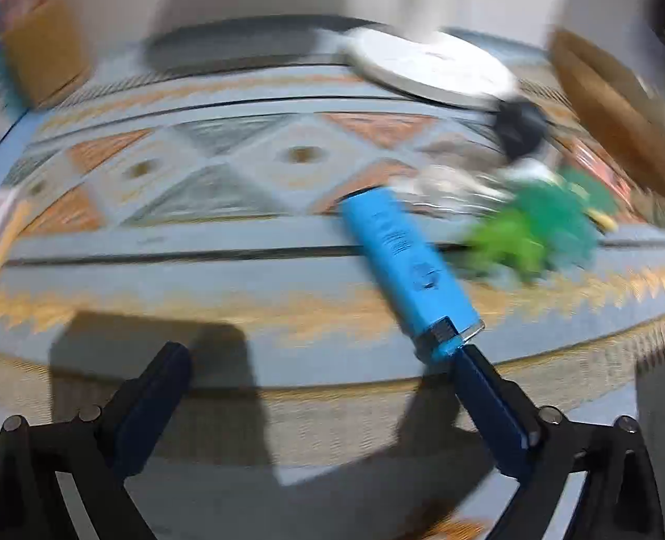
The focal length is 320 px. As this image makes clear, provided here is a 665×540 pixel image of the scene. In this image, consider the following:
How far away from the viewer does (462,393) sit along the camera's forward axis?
10.0 cm

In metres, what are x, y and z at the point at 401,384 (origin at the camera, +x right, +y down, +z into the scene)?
(0.026, 0.043, 0.113)

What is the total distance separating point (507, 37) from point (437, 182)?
0.332 meters

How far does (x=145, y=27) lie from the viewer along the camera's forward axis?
0.805 feet

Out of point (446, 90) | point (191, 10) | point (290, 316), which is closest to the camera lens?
point (290, 316)

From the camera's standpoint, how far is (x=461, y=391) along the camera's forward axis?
0.101 meters

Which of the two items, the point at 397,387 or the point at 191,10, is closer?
the point at 397,387

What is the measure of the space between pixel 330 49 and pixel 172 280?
0.255 m

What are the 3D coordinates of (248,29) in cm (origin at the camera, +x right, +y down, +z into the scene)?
(-8.8, -25.8, 26.4)

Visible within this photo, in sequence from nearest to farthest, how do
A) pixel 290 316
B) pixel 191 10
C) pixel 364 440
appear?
pixel 364 440 < pixel 290 316 < pixel 191 10

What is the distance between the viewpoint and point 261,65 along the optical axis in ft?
0.750

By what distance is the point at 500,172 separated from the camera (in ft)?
0.496

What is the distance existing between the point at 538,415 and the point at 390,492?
0.191 ft

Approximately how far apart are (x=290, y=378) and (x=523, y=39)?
1.515 ft

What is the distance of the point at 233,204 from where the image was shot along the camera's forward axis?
5.91 inches

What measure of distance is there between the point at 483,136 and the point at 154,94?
0.857ft

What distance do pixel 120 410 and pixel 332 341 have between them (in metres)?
0.079

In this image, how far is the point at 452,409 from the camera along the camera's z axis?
0.355 ft

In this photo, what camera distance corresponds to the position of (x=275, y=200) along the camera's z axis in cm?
15.3

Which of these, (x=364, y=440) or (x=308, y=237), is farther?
(x=308, y=237)

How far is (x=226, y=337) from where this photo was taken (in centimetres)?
11.8

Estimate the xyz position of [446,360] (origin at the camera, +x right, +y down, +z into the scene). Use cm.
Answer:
(4.4, 3.6, 11.7)

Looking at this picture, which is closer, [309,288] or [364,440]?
[364,440]
